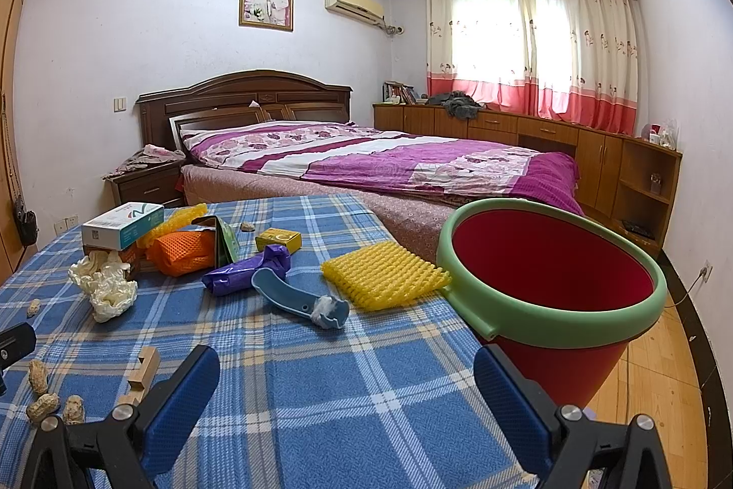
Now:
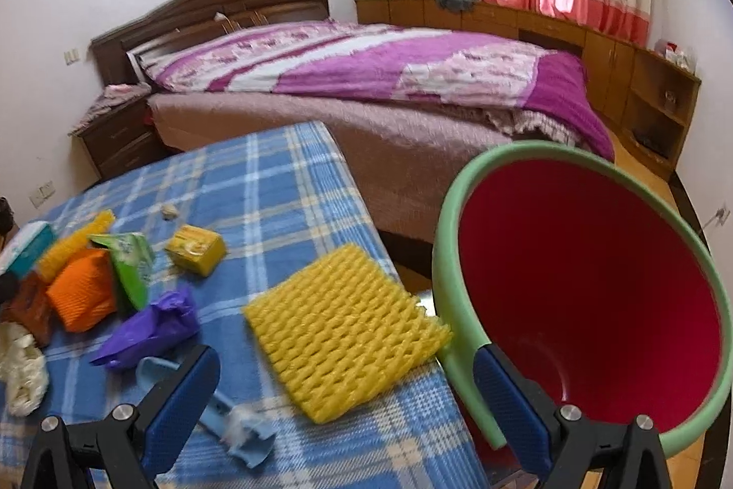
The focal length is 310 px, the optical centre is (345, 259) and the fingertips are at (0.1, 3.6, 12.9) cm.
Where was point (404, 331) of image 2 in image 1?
[422, 274]
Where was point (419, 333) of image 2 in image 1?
[430, 274]
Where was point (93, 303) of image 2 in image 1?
[195, 254]
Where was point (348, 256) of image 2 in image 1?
[384, 246]
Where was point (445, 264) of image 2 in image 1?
[445, 250]
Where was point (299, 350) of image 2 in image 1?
[359, 276]
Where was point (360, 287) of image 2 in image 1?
[393, 257]
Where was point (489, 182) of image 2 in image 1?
[474, 219]
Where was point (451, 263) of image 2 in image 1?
[449, 249]
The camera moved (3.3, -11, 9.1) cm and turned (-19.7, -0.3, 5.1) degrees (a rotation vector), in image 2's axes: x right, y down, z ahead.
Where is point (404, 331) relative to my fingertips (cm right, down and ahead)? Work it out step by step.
Match in image 1: (422, 274)
Lens distortion: small
With the camera's turn undone = (422, 274) rotated by (19.7, 0.3, -5.1) degrees = (424, 157)
Disparity in y = 157 − 331 = -174 px
Pixels from centre = 157 − 259 = -102 px
Depth = (focal length × move down − pixels from centre × move ahead) ÷ disparity = (310 × (-11) − (-102) × 9.1) ÷ (-174) = (-3410 − (-928.2)) ÷ (-174) = -2481.8 ÷ (-174) = 14.3 cm
Right of the camera ≈ 2.8 cm
Down from the camera ≈ 3.5 cm
From the fingertips = (right, down, depth) − fingertips = (2.8, 3.5, 14.3) − (0.1, 3.6, 12.9) = (2.7, -0.1, 1.4) cm
Between the fingers? maybe
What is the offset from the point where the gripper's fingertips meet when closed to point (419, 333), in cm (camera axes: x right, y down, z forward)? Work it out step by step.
Match in image 1: (430, 274)
Lens distortion: small
With the camera's turn undone = (430, 274) rotated by (19.7, 0.3, -5.1) degrees = (432, 156)
Disparity in y = 156 − 333 = -177 px
Pixels from centre = 156 − 259 = -103 px
Depth = (focal length × move down − pixels from centre × move ahead) ÷ disparity = (310 × (-11) − (-103) × 9.1) ÷ (-177) = (-3410 − (-937.3)) ÷ (-177) = -2472.7 ÷ (-177) = 14.0 cm
Right of the camera ≈ 3.5 cm
Down from the camera ≈ 3.5 cm
From the fingertips = (right, down, depth) − fingertips = (3.5, 3.5, 14.0) − (0.1, 3.6, 12.9) = (3.4, -0.1, 1.1) cm
Between the fingers? maybe
